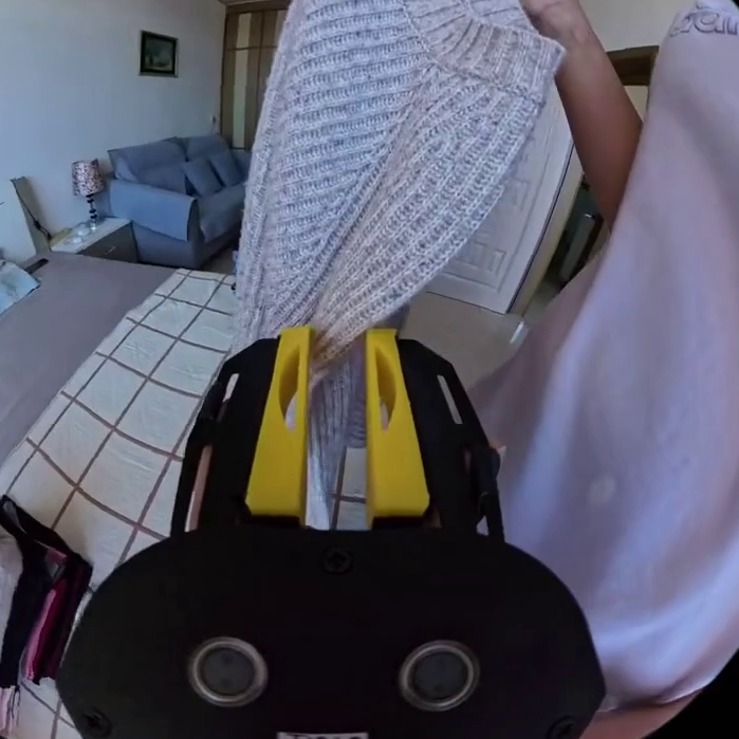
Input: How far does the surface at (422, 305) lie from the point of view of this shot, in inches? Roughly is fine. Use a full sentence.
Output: The surface at (422, 305) is at a depth of 93 in.
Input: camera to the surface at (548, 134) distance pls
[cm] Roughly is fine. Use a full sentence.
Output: In this image, the depth of the surface at (548, 134) is roughly 164 cm.
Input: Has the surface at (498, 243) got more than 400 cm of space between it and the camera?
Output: no
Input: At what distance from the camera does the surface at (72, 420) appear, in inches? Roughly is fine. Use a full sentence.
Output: The surface at (72, 420) sits 20 in from the camera.
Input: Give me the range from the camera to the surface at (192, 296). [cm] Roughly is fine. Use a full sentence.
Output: Measured from the camera, the surface at (192, 296) is 97 cm away.
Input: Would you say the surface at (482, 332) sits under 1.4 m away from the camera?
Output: no
